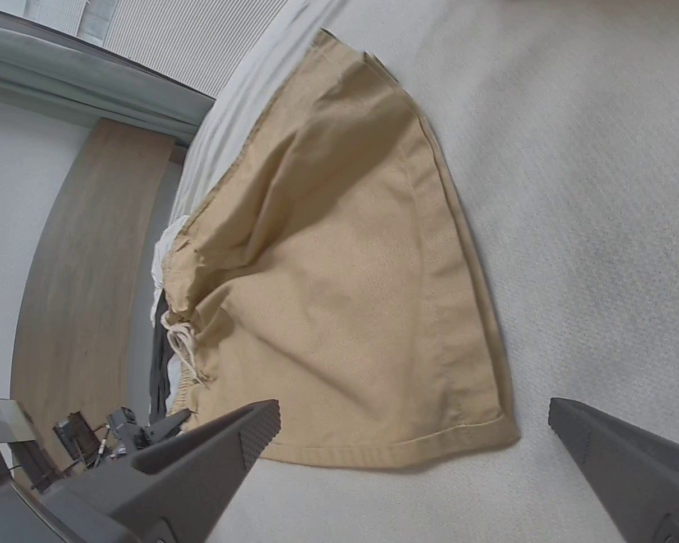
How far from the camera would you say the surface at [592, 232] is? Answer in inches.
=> 3 in
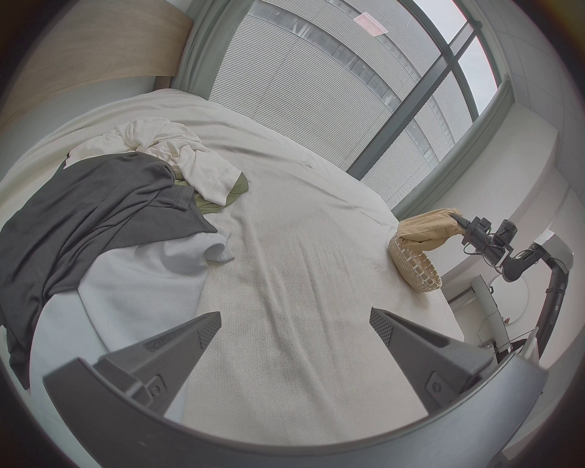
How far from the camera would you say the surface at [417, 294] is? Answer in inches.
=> 18 in
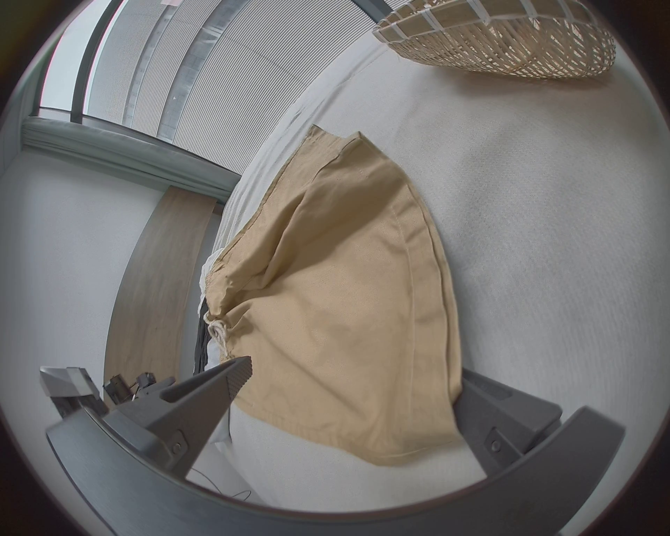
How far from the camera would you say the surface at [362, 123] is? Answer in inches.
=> 8 in
